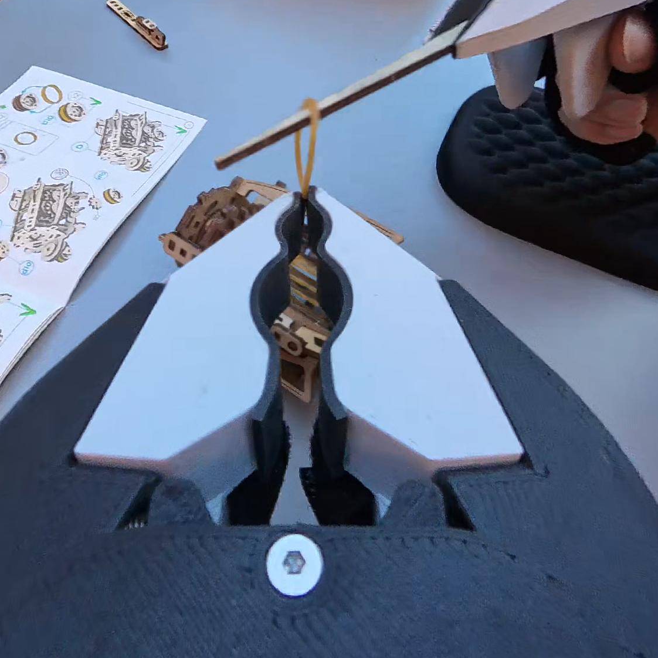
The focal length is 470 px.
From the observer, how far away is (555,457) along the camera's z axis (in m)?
0.070

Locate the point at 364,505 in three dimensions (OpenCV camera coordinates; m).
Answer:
(0.014, 0.069, 0.217)

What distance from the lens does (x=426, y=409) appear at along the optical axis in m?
0.075

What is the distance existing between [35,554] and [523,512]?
5.8cm

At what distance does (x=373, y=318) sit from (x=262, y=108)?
27.1 cm

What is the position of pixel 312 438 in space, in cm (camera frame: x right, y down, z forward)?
(-0.8, 4.5, 22.4)

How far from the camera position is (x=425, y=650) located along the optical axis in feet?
0.169

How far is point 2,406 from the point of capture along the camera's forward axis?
21.8 centimetres

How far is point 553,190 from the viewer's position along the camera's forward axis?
273 mm

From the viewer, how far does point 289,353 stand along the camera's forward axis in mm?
190

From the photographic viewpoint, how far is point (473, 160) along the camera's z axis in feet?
0.914

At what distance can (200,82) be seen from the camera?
313mm

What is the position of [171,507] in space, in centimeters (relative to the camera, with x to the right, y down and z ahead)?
(-2.0, 2.1, 6.3)

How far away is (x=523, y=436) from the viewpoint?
0.237ft

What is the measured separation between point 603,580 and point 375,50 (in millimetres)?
378
